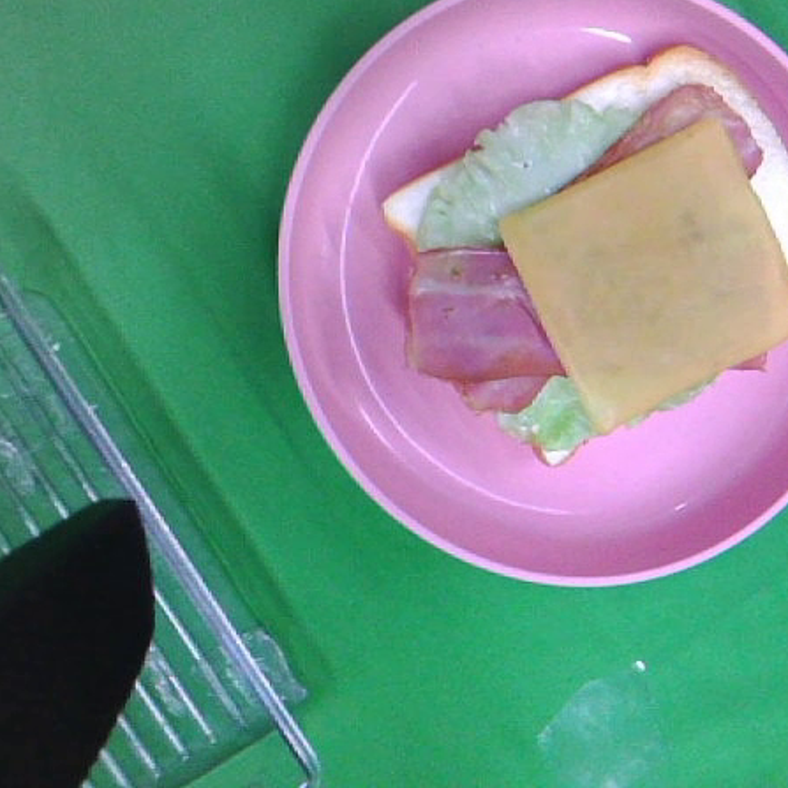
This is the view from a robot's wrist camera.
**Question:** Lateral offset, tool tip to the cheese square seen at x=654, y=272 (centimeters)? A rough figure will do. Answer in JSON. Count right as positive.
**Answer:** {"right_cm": 6}

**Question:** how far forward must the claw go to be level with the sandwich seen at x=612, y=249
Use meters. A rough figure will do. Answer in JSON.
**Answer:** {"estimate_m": 0.18}

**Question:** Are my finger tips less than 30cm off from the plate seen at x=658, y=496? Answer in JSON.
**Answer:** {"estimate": true}

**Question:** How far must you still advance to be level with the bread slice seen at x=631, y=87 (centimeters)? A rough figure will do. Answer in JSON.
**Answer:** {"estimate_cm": 21}

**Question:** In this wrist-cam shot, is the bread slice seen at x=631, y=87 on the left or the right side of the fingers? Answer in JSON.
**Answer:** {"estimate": "right"}

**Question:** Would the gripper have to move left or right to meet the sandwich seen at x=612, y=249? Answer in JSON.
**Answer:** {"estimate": "right"}

